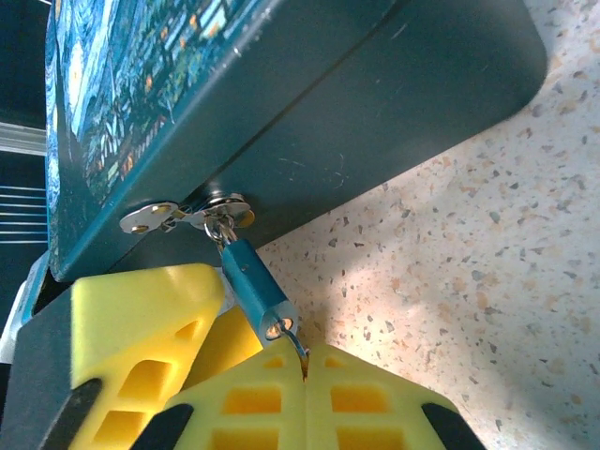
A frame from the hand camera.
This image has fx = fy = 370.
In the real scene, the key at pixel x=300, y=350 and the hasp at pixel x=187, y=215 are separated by 0.048m, point to point.
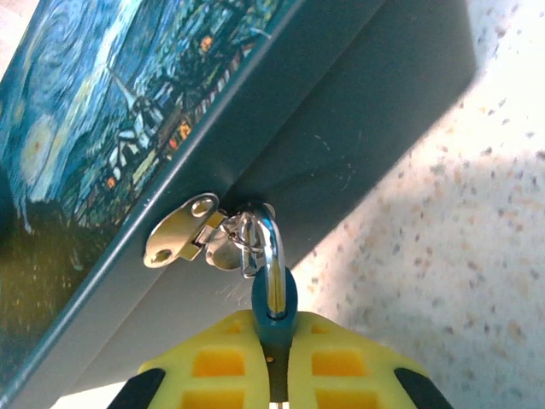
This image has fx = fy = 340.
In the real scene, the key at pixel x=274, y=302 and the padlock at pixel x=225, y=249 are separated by 0.024m, point to point.
